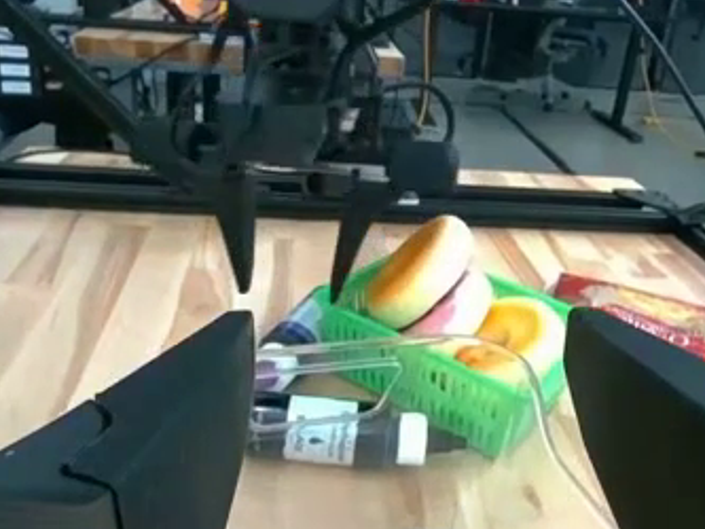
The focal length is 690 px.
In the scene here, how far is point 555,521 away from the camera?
35.9 cm

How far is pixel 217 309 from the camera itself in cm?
52.0

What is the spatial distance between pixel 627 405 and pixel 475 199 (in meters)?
0.67

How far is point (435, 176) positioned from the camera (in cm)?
37.1

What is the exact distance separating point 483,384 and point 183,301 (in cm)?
25.0

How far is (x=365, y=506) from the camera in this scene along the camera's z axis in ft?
1.17

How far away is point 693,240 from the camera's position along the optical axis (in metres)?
0.70

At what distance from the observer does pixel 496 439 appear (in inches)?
15.08

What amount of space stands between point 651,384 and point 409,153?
29.8 cm

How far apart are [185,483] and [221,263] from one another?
52.1 cm

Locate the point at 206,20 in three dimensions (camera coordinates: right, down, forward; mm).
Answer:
(-357, -598, 1657)

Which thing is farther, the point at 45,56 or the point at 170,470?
the point at 45,56

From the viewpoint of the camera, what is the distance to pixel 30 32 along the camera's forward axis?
593 millimetres

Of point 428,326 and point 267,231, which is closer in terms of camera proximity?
point 428,326

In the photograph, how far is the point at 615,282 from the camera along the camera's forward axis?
0.61m

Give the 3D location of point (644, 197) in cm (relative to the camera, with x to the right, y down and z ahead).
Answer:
(32.8, -7.5, 76.5)

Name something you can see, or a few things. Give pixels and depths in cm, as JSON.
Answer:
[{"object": "food", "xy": [428, 274], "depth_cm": 41.7}]

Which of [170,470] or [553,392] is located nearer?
[170,470]
